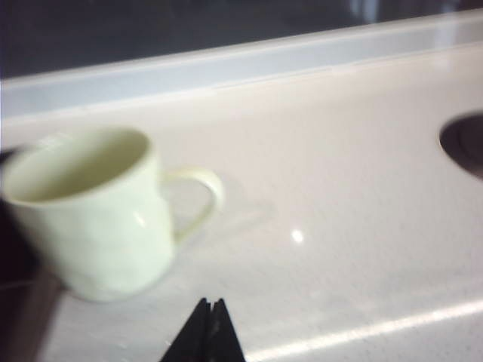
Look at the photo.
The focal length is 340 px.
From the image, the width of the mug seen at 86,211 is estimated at 3.4 inches.
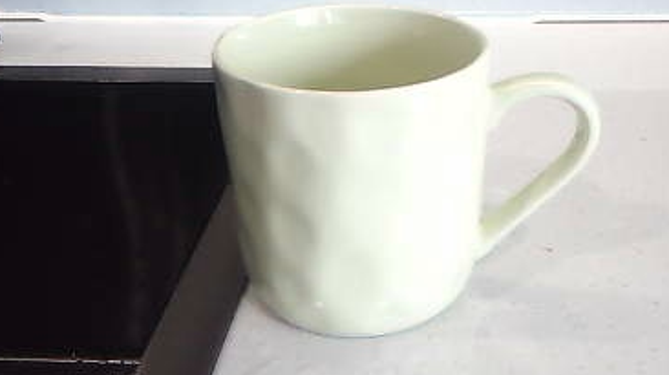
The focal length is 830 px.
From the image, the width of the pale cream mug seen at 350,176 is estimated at 4.8 inches.
